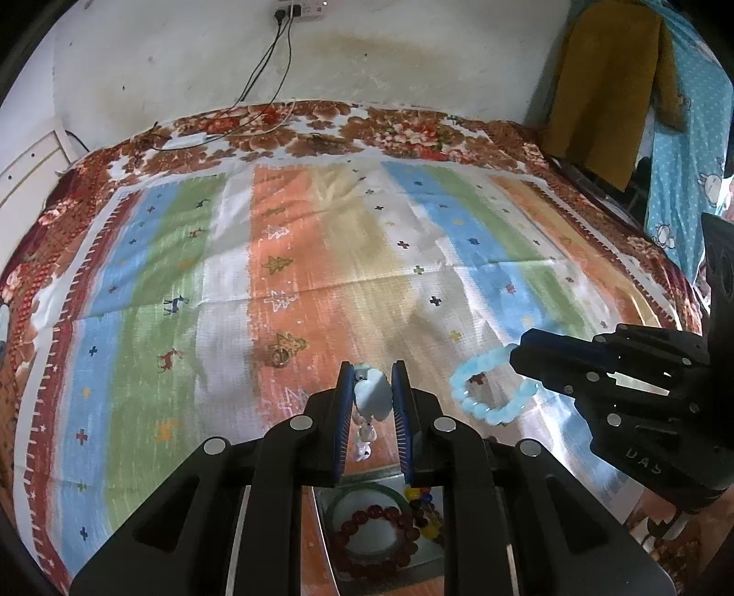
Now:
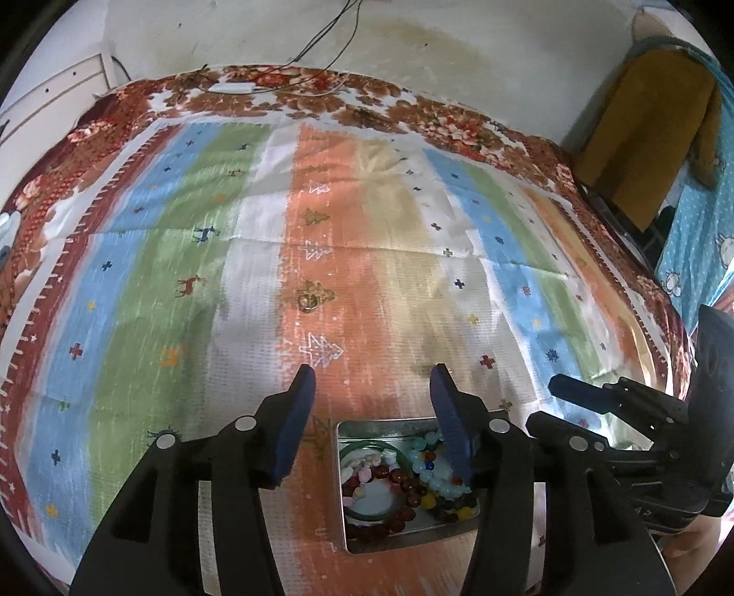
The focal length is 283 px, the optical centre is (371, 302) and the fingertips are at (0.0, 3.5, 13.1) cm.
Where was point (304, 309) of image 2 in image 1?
[278, 364]
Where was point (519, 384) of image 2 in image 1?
[516, 394]
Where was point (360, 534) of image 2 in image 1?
[369, 572]
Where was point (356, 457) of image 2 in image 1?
[350, 501]
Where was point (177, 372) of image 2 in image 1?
[172, 445]
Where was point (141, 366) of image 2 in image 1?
[139, 445]
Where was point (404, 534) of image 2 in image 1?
[411, 567]
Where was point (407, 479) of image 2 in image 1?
[403, 515]
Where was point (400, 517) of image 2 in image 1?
[403, 552]
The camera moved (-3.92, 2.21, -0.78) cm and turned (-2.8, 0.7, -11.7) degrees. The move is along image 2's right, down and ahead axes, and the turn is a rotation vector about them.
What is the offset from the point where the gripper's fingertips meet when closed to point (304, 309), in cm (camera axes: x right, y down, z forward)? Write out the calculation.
In image 1: (278, 364)
Lens distortion: too large to triangulate
Depth ≈ 28.0 cm
Right of the camera ≈ -6.8 cm
Down from the camera ≈ 0.7 cm
Offset = (right, down, depth) − fingertips = (-6.8, 0.7, 28.0) − (0.0, 3.5, 13.1) = (-6.8, -2.8, 14.9) cm
Between the fingers? no
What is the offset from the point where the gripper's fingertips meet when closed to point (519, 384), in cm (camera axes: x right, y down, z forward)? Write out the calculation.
In image 1: (516, 394)
Lens distortion: too large to triangulate
Depth ≈ 29.0 cm
Right of the camera ≈ 17.4 cm
Down from the camera ≈ 9.6 cm
Offset = (right, down, depth) − fingertips = (17.4, 9.6, 29.0) − (0.0, 3.5, 13.1) = (17.4, 6.1, 15.9) cm
Between the fingers? no
